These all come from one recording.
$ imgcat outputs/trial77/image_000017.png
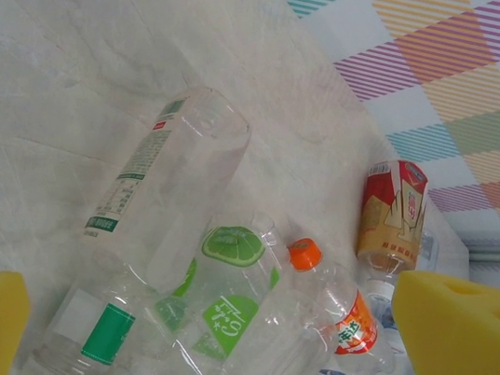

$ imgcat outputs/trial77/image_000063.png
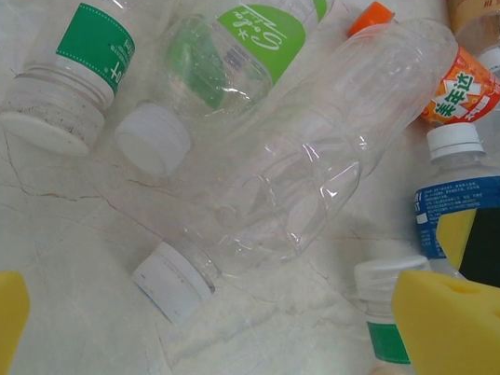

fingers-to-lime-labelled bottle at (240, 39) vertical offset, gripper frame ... 4 cm up
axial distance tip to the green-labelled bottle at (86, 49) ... 8 cm
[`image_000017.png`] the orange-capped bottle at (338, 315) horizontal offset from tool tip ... 12 cm to the right
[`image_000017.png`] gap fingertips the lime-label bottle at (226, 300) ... 16 cm
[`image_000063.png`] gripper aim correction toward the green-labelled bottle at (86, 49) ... 5 cm to the left, then 4 cm up
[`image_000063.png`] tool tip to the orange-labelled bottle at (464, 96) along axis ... 18 cm
